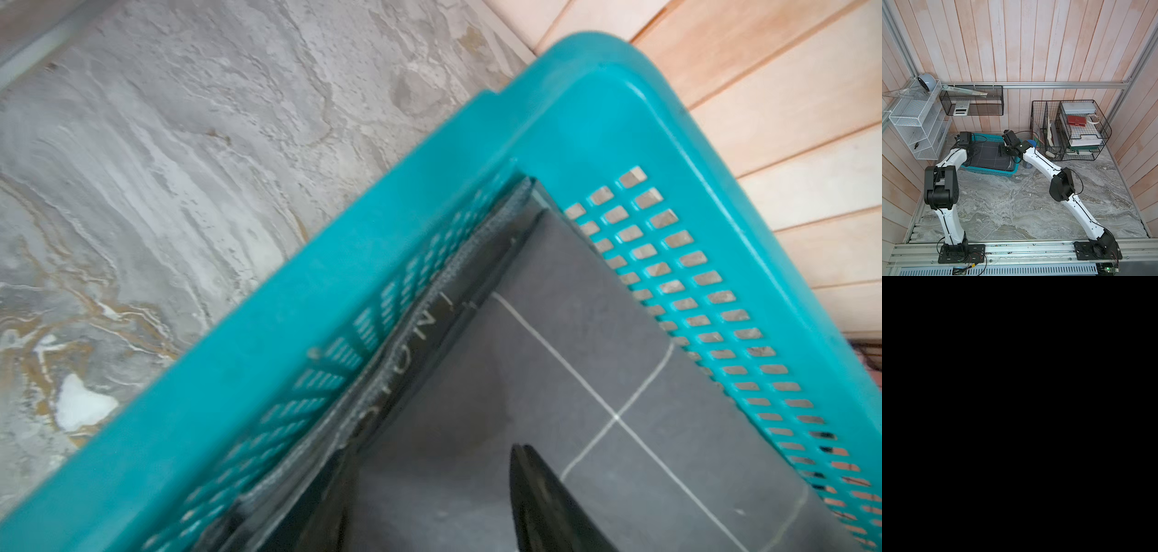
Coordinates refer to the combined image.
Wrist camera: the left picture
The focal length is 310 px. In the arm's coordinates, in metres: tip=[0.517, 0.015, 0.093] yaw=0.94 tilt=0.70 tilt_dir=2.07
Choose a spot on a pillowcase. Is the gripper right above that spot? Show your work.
Pillowcase: pixel (595, 373)
Going straight down, the gripper lands at: (385, 401)
Error right in the picture ≈ 0.077 m
Error up in the picture ≈ 0.018 m
Picture right, in the arm's axes = (cos(yaw), sin(yaw)) = (cos(0.94), sin(0.94)) = (0.590, 0.808)
Picture up, in the arm's axes = (-sin(yaw), cos(yaw)) = (-0.808, 0.590)
Move = error right * picture right + error up * picture up = 0.077 * (0.590, 0.808) + 0.018 * (-0.808, 0.590) = (0.031, 0.073) m
Goal = tip + move = (0.517, 0.015) + (0.031, 0.073) = (0.548, 0.088) m
Distance to move = sqrt(0.031^2 + 0.073^2) = 0.079 m
Lined up (within 0.02 m)? 0.079 >= 0.02, so no
